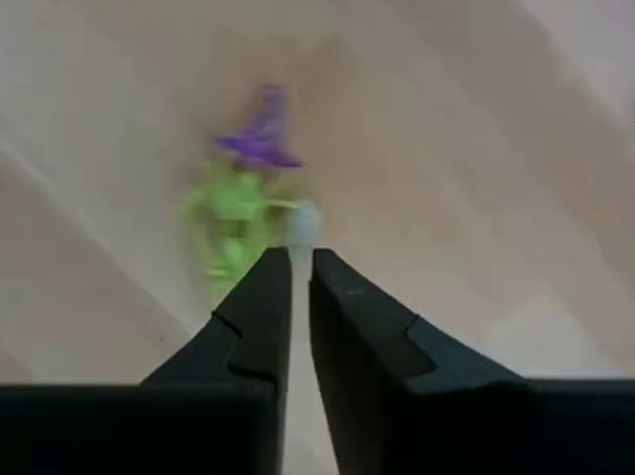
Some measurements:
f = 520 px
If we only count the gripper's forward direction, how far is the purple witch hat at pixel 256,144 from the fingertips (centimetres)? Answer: 4.6 centimetres
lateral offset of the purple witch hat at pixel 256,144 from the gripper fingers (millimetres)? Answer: 12 millimetres to the left
